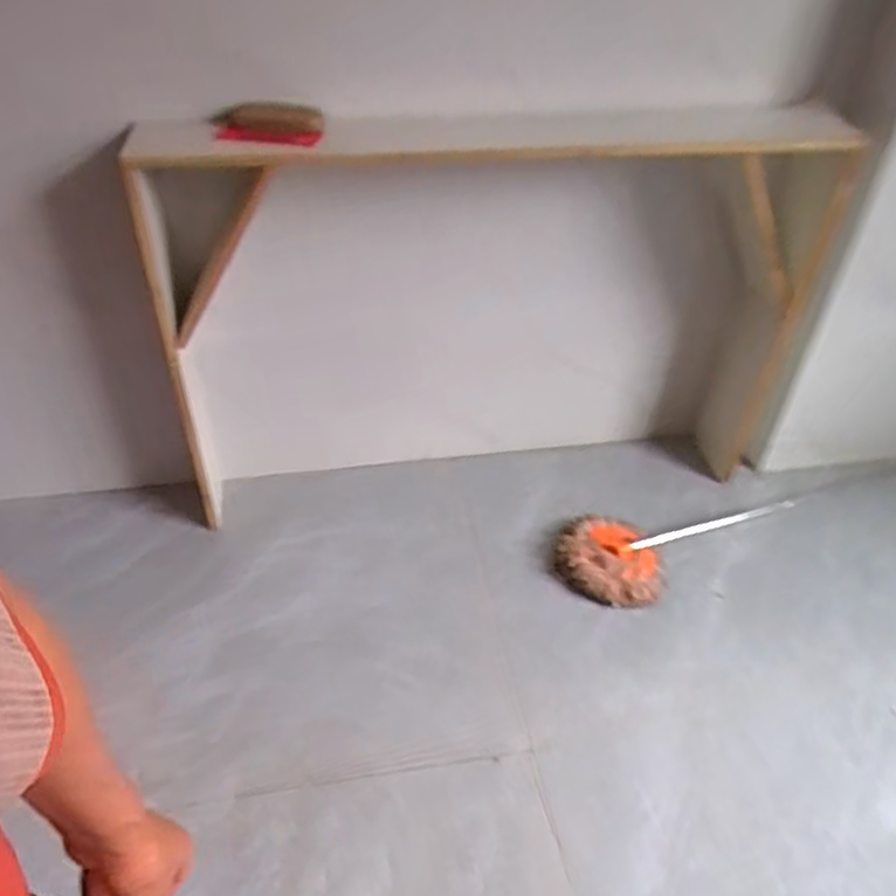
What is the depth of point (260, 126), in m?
1.121
